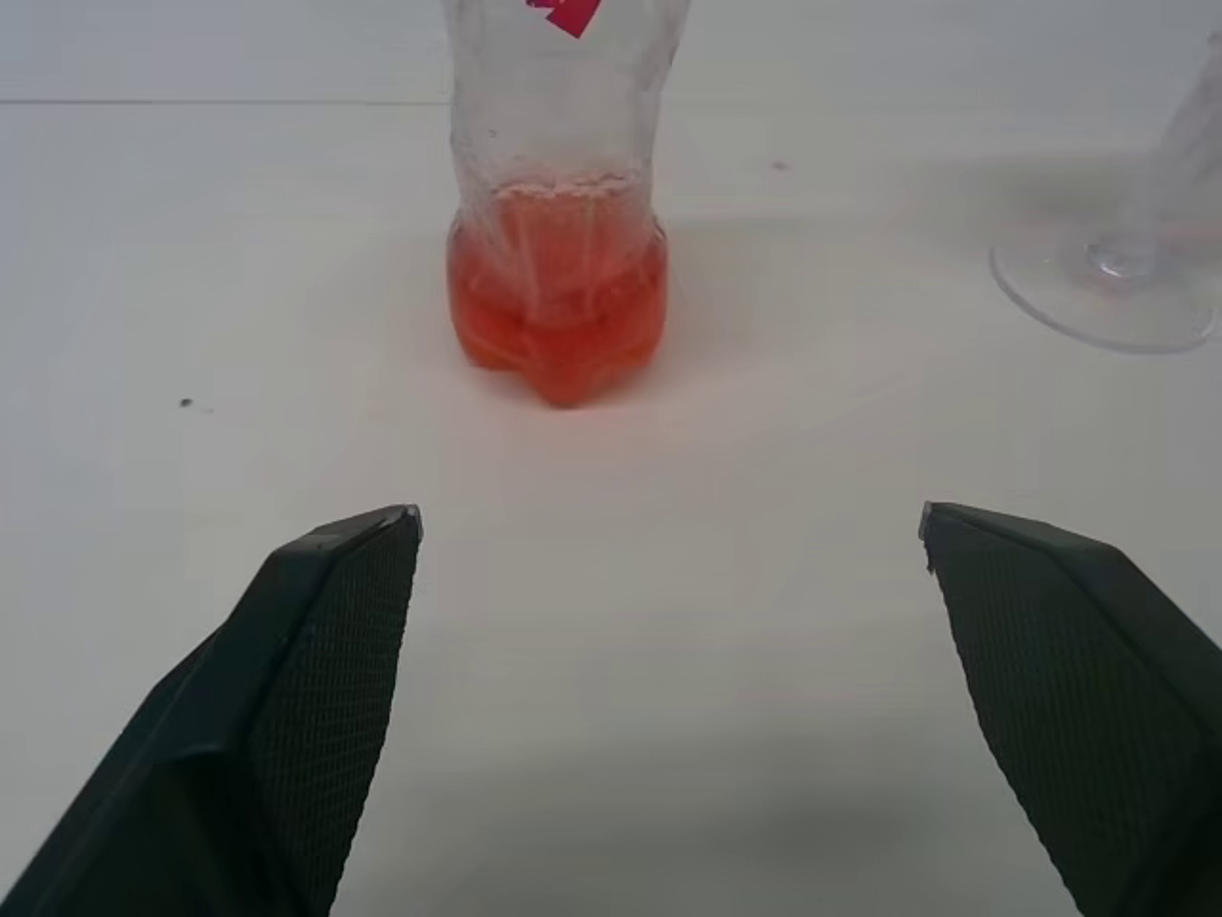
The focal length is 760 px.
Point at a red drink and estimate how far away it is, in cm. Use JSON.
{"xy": [558, 287], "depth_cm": 17.4}
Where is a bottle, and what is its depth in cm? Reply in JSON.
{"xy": [558, 239], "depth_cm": 16.7}
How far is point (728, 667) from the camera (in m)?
0.130
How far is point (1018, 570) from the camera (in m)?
0.081
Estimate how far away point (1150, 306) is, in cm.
22.3
